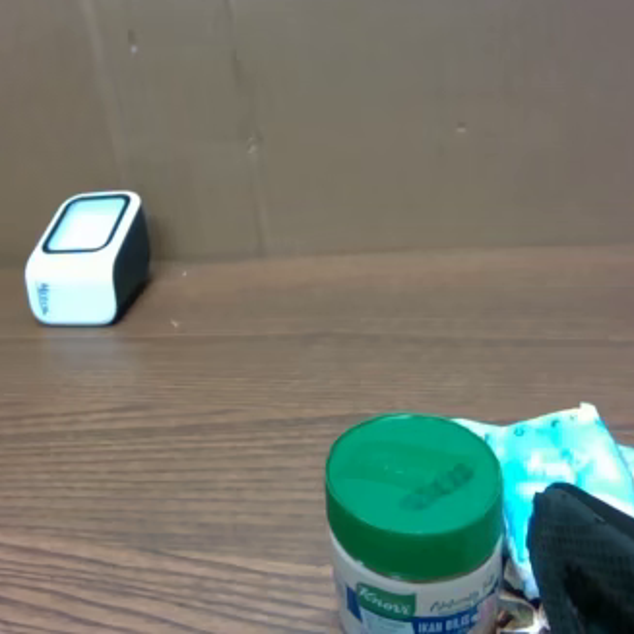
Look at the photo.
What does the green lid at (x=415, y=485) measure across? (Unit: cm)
The green lid at (x=415, y=485) is roughly 6.2 cm across.
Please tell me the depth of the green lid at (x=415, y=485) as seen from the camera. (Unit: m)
Measured from the camera, the green lid at (x=415, y=485) is 0.231 m away.
